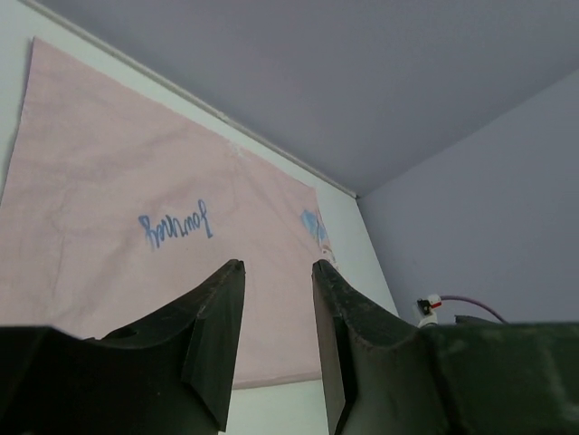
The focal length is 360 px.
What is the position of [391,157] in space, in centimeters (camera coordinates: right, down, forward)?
(26.9, -17.7, 95.7)

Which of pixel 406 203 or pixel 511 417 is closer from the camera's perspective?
pixel 511 417

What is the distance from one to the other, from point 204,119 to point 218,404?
0.599 metres

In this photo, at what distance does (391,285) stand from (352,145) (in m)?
0.398

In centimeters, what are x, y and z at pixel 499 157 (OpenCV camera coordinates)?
(51.9, -16.3, 87.6)

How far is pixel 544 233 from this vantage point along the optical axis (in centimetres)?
77.9

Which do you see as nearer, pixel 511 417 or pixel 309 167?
pixel 511 417

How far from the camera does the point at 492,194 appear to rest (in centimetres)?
86.7

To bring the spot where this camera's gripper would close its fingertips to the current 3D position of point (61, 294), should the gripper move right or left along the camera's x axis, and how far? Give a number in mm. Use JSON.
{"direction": "left", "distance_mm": 196}

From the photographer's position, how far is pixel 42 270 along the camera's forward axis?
30.4 centimetres

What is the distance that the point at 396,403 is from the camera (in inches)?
1.69

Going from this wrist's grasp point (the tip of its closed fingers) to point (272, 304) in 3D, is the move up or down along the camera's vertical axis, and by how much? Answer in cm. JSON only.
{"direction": "down", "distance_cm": 10.2}

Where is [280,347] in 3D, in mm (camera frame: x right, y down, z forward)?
(-16, 172, 488)

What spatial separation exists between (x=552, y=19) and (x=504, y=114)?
250 mm

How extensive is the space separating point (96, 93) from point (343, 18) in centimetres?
40.5

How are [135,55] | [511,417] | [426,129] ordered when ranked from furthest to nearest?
1. [426,129]
2. [135,55]
3. [511,417]

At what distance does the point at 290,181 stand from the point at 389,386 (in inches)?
28.67

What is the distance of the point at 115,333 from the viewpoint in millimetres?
72

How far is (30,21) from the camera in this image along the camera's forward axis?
0.432m

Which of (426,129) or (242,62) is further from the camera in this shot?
(426,129)

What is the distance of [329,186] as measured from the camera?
0.947 m

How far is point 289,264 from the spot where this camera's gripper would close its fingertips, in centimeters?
45.6

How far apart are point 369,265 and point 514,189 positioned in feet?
1.271

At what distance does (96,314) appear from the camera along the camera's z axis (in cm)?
32.2

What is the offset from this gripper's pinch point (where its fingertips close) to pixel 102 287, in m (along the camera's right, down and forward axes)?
(-0.176, 0.046, 0.188)

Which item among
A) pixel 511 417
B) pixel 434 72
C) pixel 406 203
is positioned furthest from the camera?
pixel 406 203

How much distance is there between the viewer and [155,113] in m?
0.525
